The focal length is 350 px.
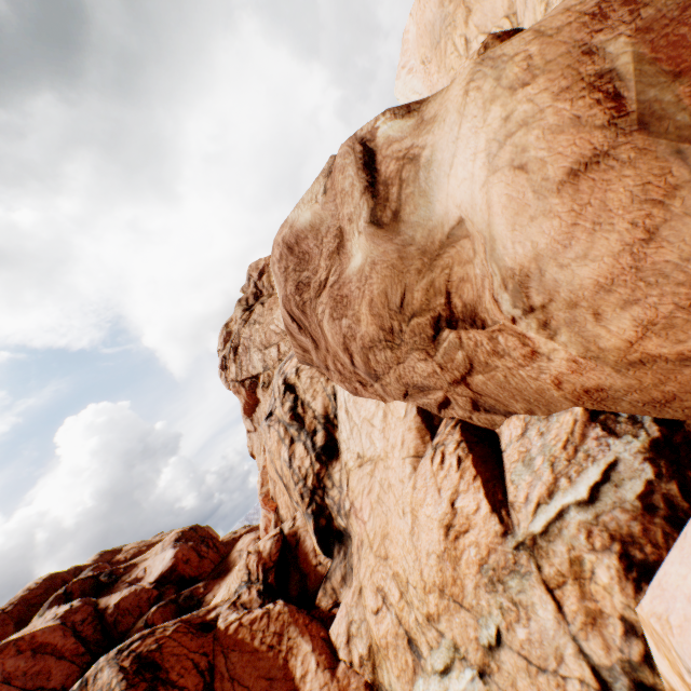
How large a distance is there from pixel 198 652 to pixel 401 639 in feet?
21.5

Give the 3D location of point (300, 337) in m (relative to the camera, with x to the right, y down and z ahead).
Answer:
(-1.96, -0.35, 15.12)

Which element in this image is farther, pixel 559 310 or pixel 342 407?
pixel 342 407

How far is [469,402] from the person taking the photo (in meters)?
8.40

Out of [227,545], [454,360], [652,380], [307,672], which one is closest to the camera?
[652,380]

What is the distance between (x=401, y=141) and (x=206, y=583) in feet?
173

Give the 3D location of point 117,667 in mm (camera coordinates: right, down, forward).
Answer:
(-6403, 9037, 9688)

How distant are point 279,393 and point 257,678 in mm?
10117

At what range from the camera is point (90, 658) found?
36.7m

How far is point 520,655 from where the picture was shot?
588 centimetres

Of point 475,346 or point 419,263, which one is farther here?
point 419,263

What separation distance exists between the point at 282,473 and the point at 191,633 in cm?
639

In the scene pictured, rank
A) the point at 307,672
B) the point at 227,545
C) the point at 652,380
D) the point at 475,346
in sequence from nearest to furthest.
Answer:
the point at 652,380 → the point at 475,346 → the point at 307,672 → the point at 227,545

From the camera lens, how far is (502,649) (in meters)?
6.17

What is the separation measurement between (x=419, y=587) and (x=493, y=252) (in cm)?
750

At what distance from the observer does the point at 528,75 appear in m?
5.18

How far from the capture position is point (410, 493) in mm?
8812

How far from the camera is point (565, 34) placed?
5.04 meters

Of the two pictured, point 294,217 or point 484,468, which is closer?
point 484,468

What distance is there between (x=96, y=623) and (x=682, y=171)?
192ft

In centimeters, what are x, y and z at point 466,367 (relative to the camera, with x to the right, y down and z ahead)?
(271, 49, 771)

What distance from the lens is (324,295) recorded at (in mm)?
11672

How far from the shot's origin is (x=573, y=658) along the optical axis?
5305 millimetres
